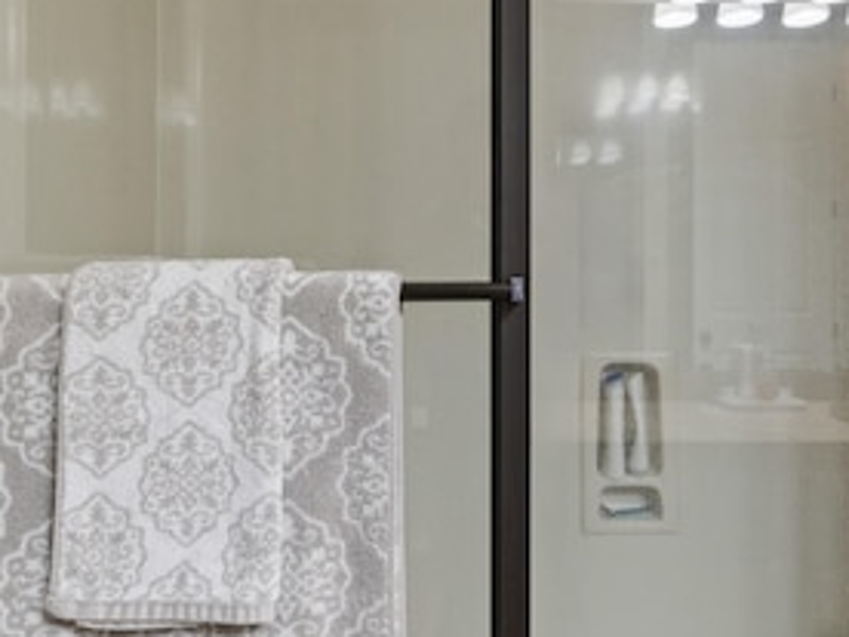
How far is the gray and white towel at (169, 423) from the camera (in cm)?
73.2
